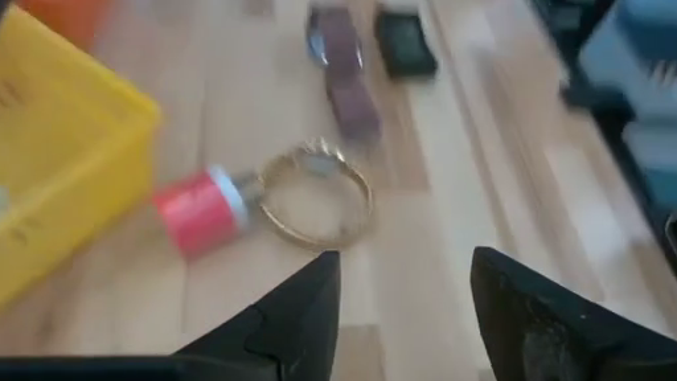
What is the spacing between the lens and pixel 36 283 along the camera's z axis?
0.198 meters

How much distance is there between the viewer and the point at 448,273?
0.224 meters

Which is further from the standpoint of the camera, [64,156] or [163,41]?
[163,41]

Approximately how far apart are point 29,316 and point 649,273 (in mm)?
319

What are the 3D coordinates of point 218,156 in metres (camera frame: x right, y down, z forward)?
(-0.067, -0.019, 0.247)

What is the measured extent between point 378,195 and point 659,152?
22.0 centimetres

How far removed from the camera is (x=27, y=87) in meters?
0.241

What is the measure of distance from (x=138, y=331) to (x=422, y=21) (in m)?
0.275

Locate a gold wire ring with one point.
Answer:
(319, 196)

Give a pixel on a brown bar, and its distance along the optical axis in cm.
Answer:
[347, 82], 27.2 cm

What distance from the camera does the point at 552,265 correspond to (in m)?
0.233

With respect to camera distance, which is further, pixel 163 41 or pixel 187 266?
pixel 163 41

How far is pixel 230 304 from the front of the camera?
20.2 cm

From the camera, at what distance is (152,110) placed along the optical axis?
0.612 ft

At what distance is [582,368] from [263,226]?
0.604ft

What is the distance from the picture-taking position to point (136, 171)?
203mm

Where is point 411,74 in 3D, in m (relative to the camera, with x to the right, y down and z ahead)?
(0.052, -0.082, 0.302)

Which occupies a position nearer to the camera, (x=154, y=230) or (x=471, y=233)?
(x=154, y=230)

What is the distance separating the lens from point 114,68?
27.5cm
